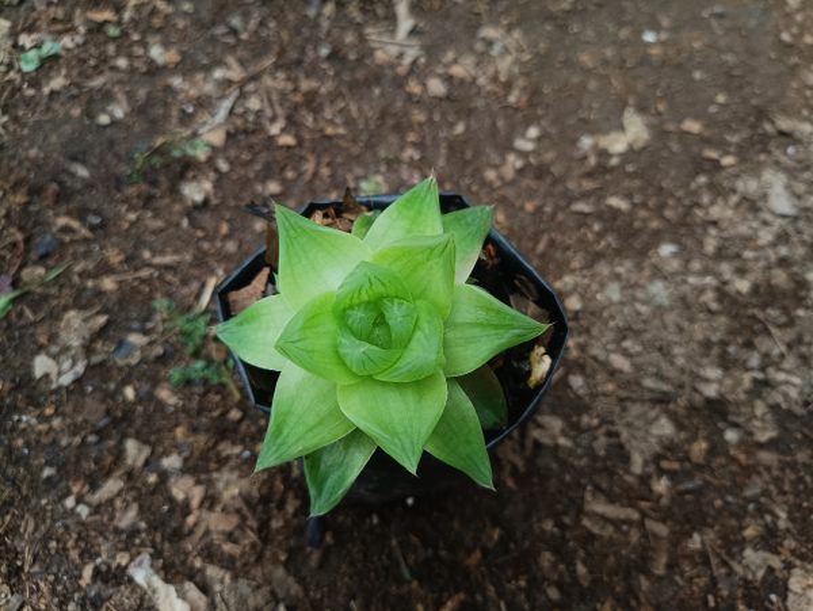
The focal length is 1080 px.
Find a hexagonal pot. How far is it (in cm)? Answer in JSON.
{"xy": [508, 373], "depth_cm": 32.4}
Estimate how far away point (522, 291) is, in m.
0.33
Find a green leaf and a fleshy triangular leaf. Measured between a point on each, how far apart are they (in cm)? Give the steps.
Green leaf: at (396, 413), depth ≈ 27.3 cm
Fleshy triangular leaf: at (301, 417), depth ≈ 27.9 cm
Difference in the image plane ≈ 2.5 cm
Depth difference = 27.9 - 27.3 = 0.6 cm
Distance = sqrt(difference in the image plane^2 + depth difference^2) = sqrt(2.5^2 + 0.6^2) = 2.6 cm
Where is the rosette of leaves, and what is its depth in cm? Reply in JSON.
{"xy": [381, 343], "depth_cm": 27.8}
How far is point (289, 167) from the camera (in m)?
0.45
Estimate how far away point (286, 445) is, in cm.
27.6
